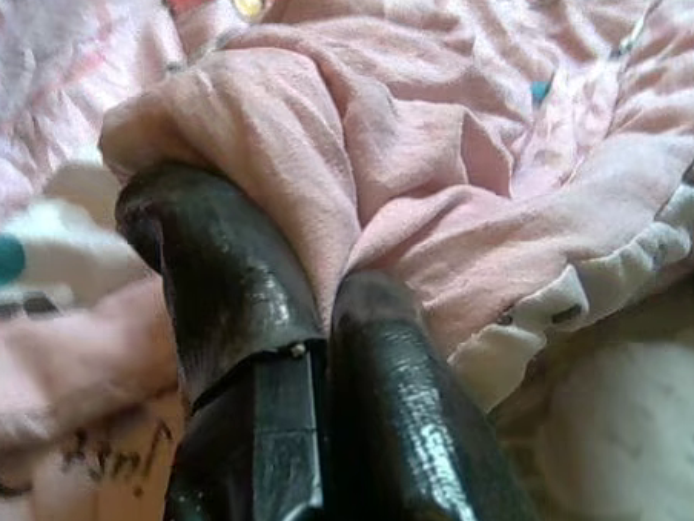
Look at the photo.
Does the spot at (x=676, y=478) appear closer to the camera than the pink blanket near (x=421, y=162) in this picture? (Y/N) N.
how far away is the spot at (x=135, y=361) from the pink blanket near (x=421, y=162)
Reply in plain English. A straight line from the pink blanket near (x=421, y=162) to the spot at (x=135, y=361) would be 0.137 metres long.
I'd like to know which is nearer the camera: the spot at (x=667, y=341) or the spot at (x=132, y=489). Reply in plain English. Comparing the spot at (x=667, y=341) and the spot at (x=132, y=489), the smaller distance from the camera belongs to the spot at (x=132, y=489).
The spot at (x=63, y=260): more than 0.1 metres from the lens or not? (Y/N) Y.
the spot at (x=481, y=257) vs the spot at (x=135, y=361), which is further away
Reply in plain English. Between the spot at (x=481, y=257) and the spot at (x=135, y=361), the greater distance from the camera belongs to the spot at (x=135, y=361).
How distant is the spot at (x=481, y=257) from the spot at (x=676, y=478)? Reply in plain English. The segment joining the spot at (x=676, y=478) and the spot at (x=481, y=257) has a length of 0.181 metres.
